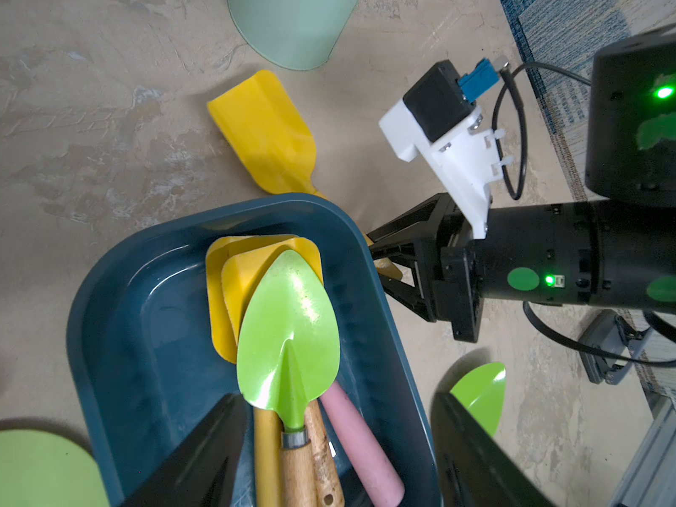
Consider the pink handle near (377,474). Is the yellow shovel near (256,115) to its right or its left in the image? Answer: left
Which vertical image direction gets the gripper out of the way of the pink handle? Answer: up
If a person nudged the green shovel near (290,333) into line with the gripper, toward which side of the image would they nudge it? Answer: right
